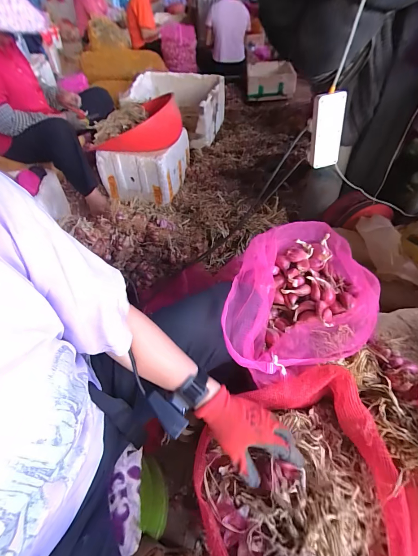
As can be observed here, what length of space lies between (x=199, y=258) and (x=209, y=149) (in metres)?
1.091

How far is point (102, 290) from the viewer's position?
0.330 metres

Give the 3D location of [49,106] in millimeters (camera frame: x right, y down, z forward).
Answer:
(-824, -884, 1435)

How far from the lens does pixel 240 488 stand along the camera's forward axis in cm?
44.6

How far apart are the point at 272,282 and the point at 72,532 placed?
1.671ft

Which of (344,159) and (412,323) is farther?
(344,159)

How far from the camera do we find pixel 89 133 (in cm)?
161.9

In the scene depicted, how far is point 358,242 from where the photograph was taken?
3.630ft

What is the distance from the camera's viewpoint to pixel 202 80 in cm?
181.3

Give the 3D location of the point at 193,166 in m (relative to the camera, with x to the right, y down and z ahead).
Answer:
(-0.099, -0.736, 1.839)

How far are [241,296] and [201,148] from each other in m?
1.616

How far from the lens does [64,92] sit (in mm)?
1477

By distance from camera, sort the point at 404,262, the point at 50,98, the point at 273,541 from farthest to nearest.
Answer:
1. the point at 50,98
2. the point at 404,262
3. the point at 273,541

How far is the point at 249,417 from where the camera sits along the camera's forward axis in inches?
16.55

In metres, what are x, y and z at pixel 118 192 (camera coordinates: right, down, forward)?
(-0.535, -0.506, 1.641)

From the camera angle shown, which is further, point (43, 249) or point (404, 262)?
point (404, 262)

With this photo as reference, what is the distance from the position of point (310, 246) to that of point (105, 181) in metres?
1.372

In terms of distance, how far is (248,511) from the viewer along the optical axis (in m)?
0.424

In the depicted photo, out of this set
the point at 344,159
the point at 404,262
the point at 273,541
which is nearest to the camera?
the point at 273,541

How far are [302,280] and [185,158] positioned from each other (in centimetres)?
151.1

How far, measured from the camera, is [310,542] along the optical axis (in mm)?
370

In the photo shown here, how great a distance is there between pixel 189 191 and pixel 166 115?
1.509 feet

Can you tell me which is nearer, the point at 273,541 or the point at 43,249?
the point at 43,249
